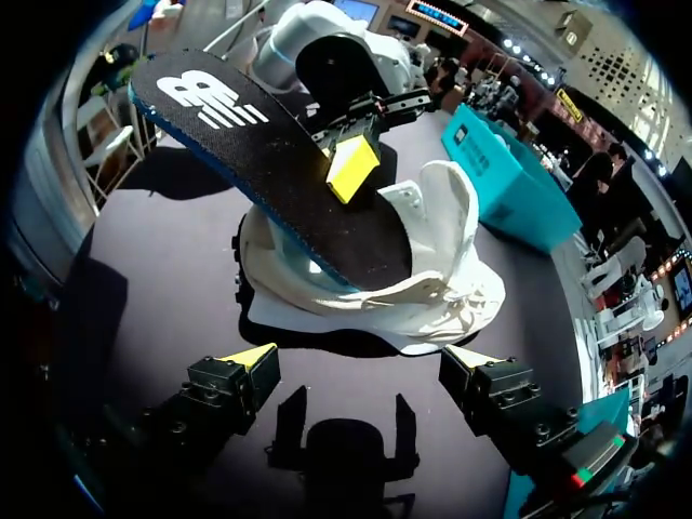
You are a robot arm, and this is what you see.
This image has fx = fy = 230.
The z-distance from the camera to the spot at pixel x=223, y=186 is 10.0 inches.
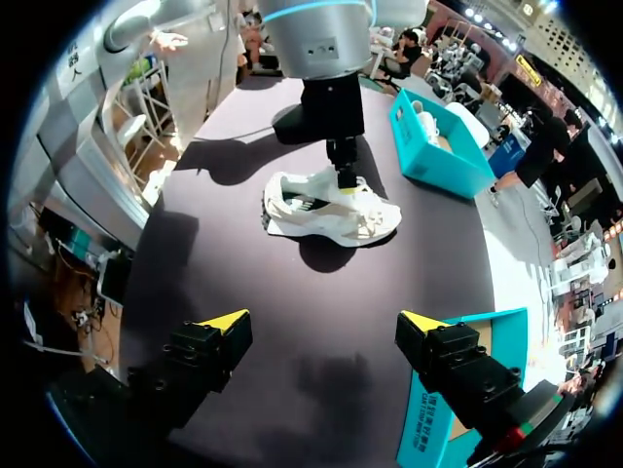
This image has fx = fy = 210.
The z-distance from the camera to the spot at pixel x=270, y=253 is 15.3 inches.
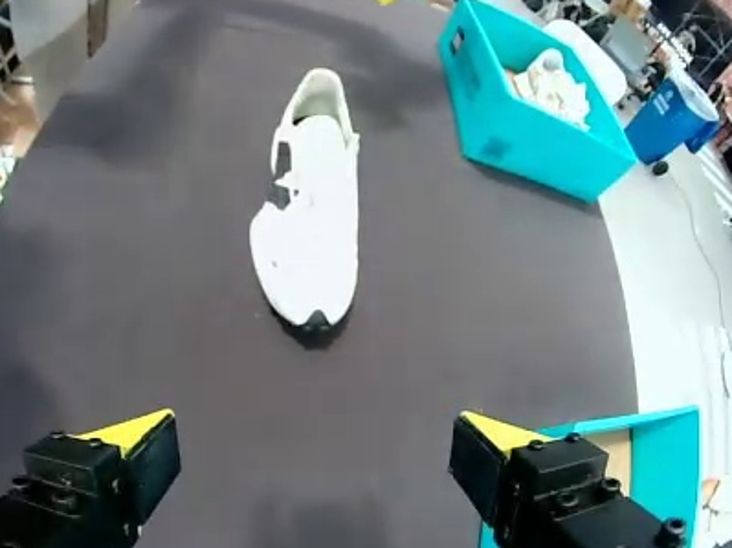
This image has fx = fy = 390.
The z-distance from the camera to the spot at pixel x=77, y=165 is 15.0 inches.
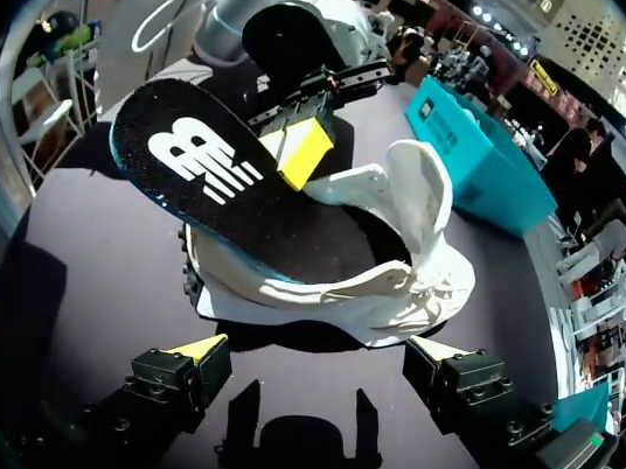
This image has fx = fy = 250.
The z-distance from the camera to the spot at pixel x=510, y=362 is 9.6 inches.
